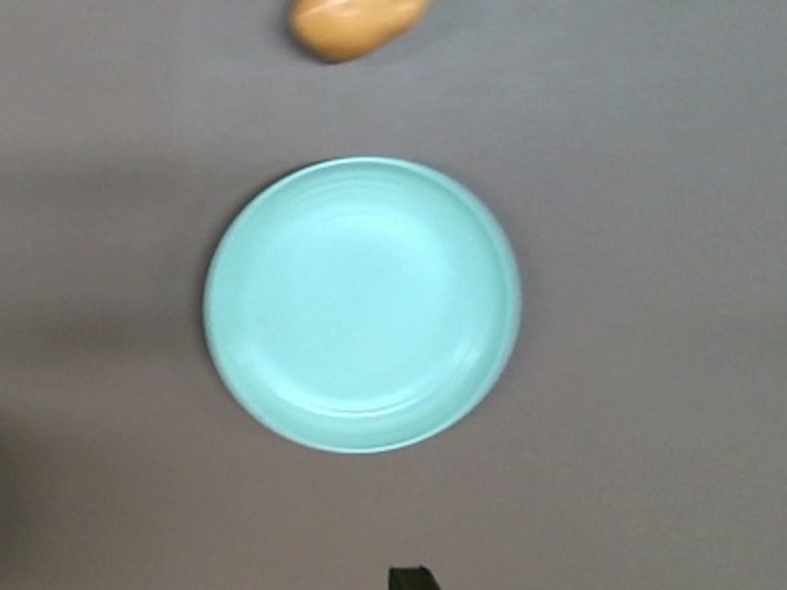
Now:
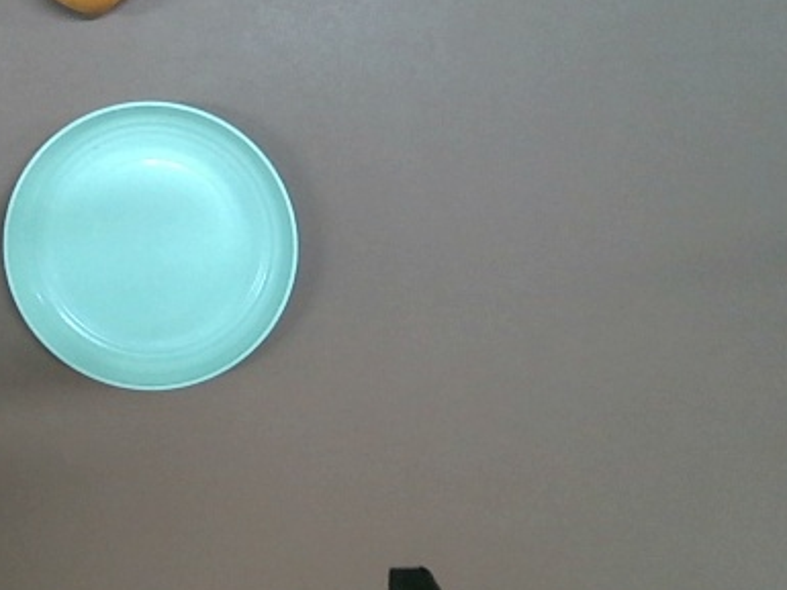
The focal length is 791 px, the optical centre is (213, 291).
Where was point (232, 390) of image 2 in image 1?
[411, 460]
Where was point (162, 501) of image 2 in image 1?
[319, 560]
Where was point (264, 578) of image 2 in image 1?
out of view
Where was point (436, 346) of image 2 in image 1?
[635, 445]
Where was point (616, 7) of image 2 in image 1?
out of view
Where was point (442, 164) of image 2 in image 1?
[677, 257]
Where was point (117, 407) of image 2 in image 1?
[290, 459]
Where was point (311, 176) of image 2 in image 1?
[534, 253]
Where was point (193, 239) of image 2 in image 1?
[401, 303]
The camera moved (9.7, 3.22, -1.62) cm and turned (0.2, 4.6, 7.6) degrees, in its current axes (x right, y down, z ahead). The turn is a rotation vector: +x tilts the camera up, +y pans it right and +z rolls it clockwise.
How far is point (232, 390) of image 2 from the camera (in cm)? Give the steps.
Same point in image 1: (411, 460)
Lens distortion: small
Corrected for the turn = (411, 460) rotated by (-0.2, -4.6, -7.6) degrees = (365, 437)
Disparity in x = 365 - 232 = 133 px
Pixels from centre = 365 - 213 = 152 px
Depth = (focal length × move right - pixels from centre × move ahead) / disparity = (791 × 9.7 - 152 × (-1.62)) / 133 = (7672.7 - (-246.24)) / 133 = 7918.94 / 133 = 59.5 cm
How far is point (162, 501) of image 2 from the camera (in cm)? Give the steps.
Same point in image 1: (319, 560)
Lens distortion: small
Corrected for the turn = (319, 560) rotated by (-0.2, -4.6, -7.6) degrees = (290, 549)
Disparity in x = 290 - 162 = 128 px
Pixels from centre = 290 - 213 = 77 px
Depth = (focal length × move right - pixels from centre × move ahead) / disparity = (791 × 9.7 - 77 × (-1.62)) / 128 = (7672.7 - (-124.74)) / 128 = 7797.44 / 128 = 60.9 cm
